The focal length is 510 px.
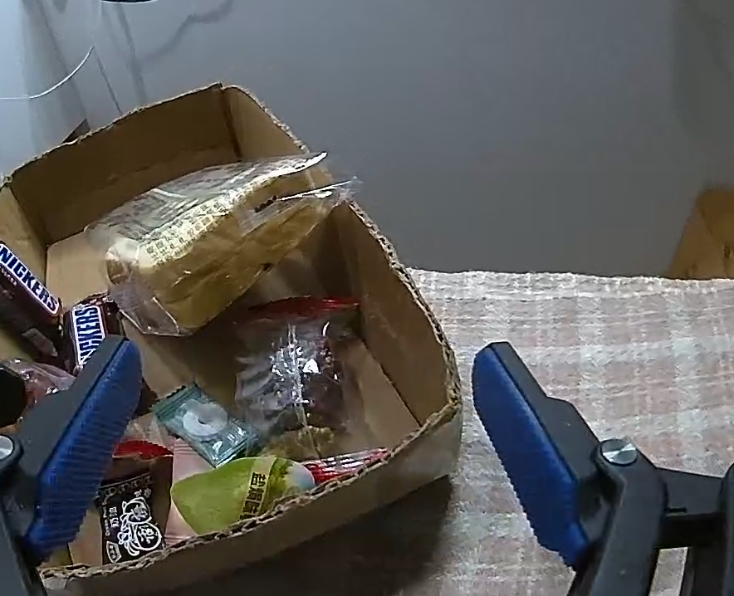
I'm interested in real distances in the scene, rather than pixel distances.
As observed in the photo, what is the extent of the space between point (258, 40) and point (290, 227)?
1.632 feet

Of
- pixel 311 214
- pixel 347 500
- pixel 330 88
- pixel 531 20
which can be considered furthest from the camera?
pixel 330 88

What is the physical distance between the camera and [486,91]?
585 millimetres

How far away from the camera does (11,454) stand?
67 mm

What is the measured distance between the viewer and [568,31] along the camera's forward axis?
0.51m

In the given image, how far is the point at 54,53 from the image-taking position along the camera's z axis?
611 millimetres

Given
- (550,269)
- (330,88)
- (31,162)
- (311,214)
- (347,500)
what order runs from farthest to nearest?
(550,269)
(330,88)
(31,162)
(311,214)
(347,500)

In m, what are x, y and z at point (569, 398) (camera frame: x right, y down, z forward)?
(0.087, 0.046, 0.207)

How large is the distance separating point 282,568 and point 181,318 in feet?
0.34

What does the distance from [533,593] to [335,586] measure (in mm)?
72

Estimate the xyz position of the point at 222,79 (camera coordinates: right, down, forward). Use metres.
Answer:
(-0.193, -0.295, 0.628)

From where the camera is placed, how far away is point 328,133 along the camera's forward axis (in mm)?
670

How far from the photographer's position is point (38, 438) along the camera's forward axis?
0.07m

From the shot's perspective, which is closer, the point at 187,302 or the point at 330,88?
the point at 187,302

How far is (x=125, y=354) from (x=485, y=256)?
2.402 ft

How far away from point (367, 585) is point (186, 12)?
655 millimetres

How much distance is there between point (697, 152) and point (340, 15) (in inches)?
20.72

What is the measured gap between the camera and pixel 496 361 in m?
0.11

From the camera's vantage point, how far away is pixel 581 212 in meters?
0.70

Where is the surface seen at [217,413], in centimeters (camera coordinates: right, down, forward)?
(-6.0, 4.9, 20.2)

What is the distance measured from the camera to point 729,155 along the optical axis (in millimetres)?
585

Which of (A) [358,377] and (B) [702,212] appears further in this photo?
(B) [702,212]

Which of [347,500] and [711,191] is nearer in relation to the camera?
[347,500]
